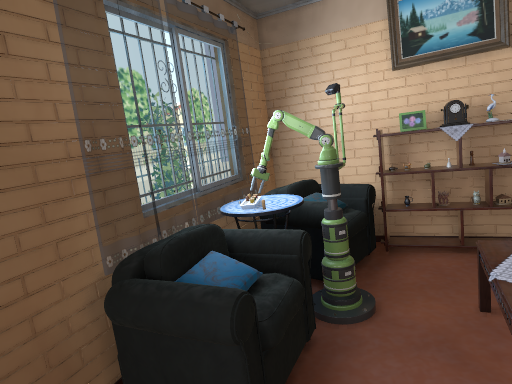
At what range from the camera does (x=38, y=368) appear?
4.468 feet

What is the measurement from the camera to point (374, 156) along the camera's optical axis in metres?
3.208

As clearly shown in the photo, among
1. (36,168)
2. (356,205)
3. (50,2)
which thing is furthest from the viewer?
(356,205)

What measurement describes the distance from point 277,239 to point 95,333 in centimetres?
98.4

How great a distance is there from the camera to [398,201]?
10.485ft

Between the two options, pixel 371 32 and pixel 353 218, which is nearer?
pixel 353 218

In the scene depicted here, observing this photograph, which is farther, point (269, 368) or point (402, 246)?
point (402, 246)

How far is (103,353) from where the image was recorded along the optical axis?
5.364ft

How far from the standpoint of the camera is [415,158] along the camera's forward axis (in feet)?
10.048

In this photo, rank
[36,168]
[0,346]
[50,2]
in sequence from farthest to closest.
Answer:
1. [50,2]
2. [36,168]
3. [0,346]

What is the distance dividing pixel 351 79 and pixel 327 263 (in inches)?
72.80

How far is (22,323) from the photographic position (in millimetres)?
1315

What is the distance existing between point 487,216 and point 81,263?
3.082 meters

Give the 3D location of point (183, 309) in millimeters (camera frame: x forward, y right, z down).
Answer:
(1222, -258, 419)

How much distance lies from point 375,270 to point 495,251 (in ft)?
3.386

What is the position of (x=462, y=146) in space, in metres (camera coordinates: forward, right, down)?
(2.894, 1.742, -0.384)

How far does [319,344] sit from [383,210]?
1521 millimetres

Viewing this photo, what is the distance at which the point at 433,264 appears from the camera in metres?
2.685

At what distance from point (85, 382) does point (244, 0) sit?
2986mm

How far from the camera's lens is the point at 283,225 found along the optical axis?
2.687 m

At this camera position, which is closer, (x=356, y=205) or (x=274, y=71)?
(x=356, y=205)

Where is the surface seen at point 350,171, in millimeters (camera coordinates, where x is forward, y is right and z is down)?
(3324, 916, -199)

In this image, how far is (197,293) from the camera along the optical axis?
124.5cm
